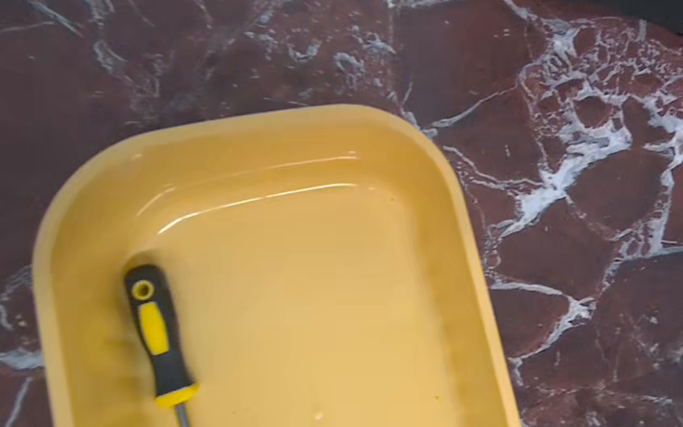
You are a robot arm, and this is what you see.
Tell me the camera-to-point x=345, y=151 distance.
The camera is separated from point x=345, y=151 by 0.281 meters.
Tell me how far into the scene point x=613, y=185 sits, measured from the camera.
The estimated depth of point x=613, y=185 from the camera is 0.314 meters.
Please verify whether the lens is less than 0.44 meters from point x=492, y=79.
yep
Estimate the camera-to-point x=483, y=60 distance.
Along the camera's viewing axis, point x=483, y=60 is 0.328 meters out.
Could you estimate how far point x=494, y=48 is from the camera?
The distance between the lens and point x=494, y=48 is 0.330 meters.
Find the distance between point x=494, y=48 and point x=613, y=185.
A string stretched from point x=494, y=48 to point x=613, y=185 would measure 0.110 meters.
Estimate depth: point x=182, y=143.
The z-distance from the camera to point x=182, y=143 is 0.247 meters.
